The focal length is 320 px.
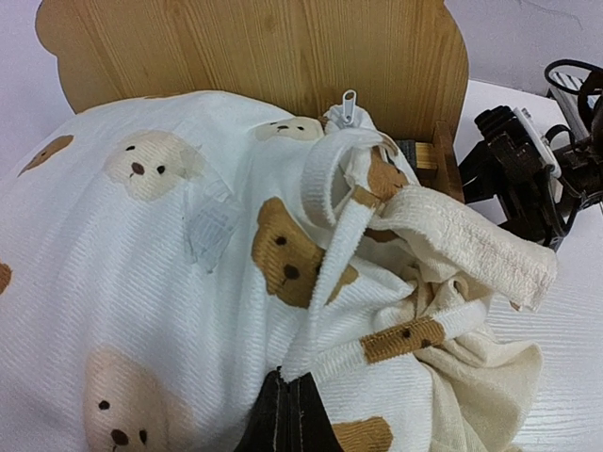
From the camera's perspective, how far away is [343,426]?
82 millimetres

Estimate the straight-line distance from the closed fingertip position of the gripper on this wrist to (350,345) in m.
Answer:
0.023

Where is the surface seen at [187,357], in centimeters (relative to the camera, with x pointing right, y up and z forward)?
(-2.7, -3.5, 7.4)

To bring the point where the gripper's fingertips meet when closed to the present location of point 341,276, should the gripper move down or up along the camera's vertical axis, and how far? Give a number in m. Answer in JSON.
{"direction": "up", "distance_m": 0.036}

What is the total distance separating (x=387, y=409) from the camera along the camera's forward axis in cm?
8.6

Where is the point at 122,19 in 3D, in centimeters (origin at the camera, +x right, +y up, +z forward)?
(-13.9, 16.4, 20.1)

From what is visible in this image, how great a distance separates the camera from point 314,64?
0.702 feet

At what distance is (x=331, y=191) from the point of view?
0.101 meters

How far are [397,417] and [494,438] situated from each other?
0.044m

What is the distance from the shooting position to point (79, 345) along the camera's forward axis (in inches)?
2.56

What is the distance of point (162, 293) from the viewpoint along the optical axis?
80 mm

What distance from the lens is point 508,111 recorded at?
153mm

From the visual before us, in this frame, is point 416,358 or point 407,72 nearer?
point 416,358

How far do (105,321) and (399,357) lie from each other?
0.290ft

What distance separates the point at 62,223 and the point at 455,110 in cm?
25.5

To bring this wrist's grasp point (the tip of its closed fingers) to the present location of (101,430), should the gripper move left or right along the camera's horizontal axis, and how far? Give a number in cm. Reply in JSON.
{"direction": "left", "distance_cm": 4.7}

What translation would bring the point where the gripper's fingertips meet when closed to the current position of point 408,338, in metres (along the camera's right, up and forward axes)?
(0.038, 0.014, 0.002)

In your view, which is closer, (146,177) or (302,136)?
(146,177)

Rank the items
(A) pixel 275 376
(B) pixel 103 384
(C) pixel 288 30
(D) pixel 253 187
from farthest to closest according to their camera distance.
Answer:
(C) pixel 288 30 → (D) pixel 253 187 → (A) pixel 275 376 → (B) pixel 103 384

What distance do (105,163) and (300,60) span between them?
0.547 feet

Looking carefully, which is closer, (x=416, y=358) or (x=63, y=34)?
(x=416, y=358)

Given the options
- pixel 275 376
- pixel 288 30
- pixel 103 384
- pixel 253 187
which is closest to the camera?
pixel 103 384

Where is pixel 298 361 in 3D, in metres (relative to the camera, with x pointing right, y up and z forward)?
(0.002, -0.037, 0.079)

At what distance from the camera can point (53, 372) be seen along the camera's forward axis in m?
0.060

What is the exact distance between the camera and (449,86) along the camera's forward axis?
7.94 inches

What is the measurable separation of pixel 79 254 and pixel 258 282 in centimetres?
5.2

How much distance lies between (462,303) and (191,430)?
0.095 m
